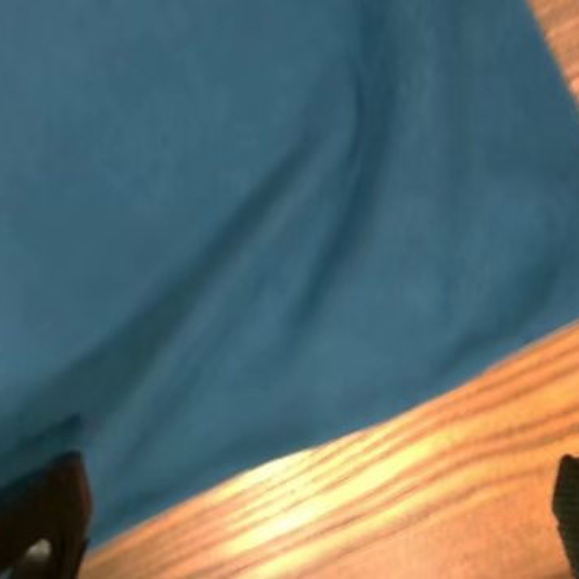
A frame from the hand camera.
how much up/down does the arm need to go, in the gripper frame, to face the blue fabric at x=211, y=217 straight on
Up: 8 millimeters
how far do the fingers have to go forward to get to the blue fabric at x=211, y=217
136 millimeters
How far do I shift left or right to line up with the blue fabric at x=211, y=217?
Left: 51 millimeters
